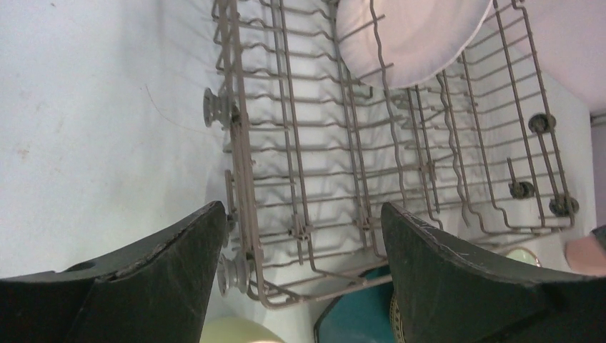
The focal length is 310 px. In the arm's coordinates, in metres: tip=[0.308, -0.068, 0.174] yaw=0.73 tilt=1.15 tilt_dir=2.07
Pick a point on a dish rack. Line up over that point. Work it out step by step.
Dish rack: at (440, 146)
Spot straight below the gripper: (251, 217)
Gap right in the picture ≈ 0.308 m
Gap up in the picture ≈ 0.116 m
Picture right, in the arm's axes = (cos(yaw), sin(yaw)) = (cos(0.73), sin(0.73)) = (0.745, 0.667)
Picture up, in the arm's axes = (-sin(yaw), cos(yaw)) = (-0.667, 0.745)
Move = gap right × picture right + gap up × picture up = 0.308 × (0.745, 0.667) + 0.116 × (-0.667, 0.745) = (0.152, 0.292) m
New position = tip + move = (0.308, -0.068) + (0.152, 0.292) = (0.460, 0.224) m
Distance to move = √(0.152² + 0.292²) = 0.329 m
Lined up before the move (within 0.02 m)? 0.329 ≥ 0.02, so no
